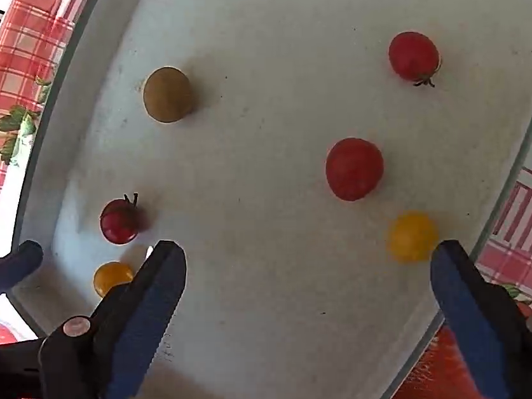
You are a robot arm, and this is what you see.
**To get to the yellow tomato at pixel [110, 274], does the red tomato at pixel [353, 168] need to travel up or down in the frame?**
down

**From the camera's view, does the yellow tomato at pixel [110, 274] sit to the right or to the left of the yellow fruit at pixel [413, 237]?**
left

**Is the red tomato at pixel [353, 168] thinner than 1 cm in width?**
Nope

